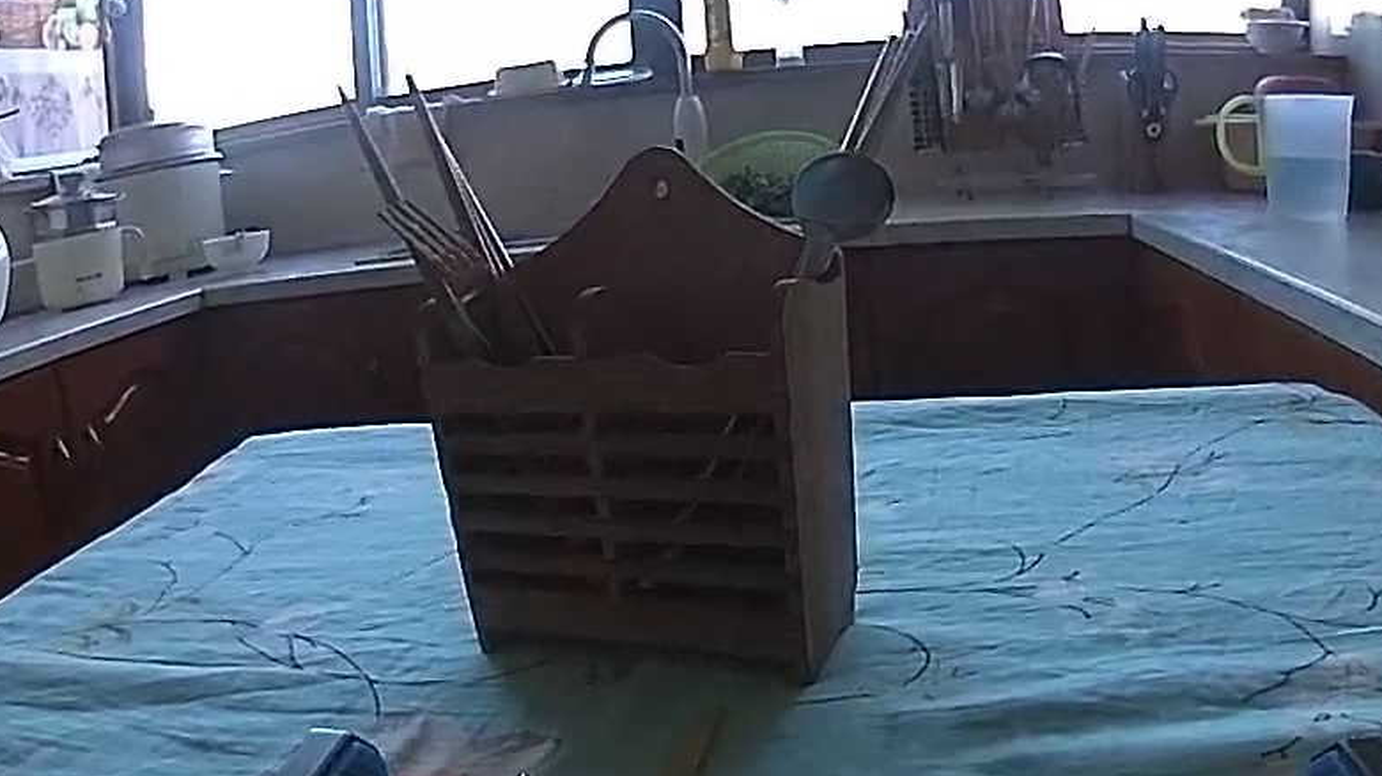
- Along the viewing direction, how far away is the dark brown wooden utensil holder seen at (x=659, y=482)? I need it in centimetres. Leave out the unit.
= 35
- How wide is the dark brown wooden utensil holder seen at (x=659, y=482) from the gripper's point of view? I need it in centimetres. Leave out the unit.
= 15
